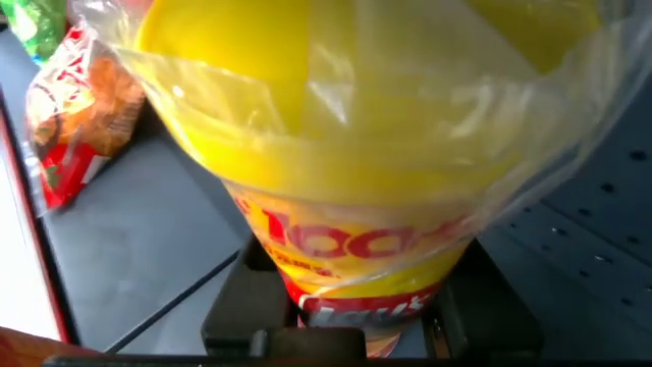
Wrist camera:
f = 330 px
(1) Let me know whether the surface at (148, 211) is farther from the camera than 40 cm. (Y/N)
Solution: N
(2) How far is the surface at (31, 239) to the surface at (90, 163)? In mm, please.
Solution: 83 mm
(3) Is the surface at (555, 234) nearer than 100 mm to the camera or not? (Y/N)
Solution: N
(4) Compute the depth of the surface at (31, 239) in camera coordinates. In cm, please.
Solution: 30.7 cm
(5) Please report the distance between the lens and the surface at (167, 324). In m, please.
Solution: 0.244 m
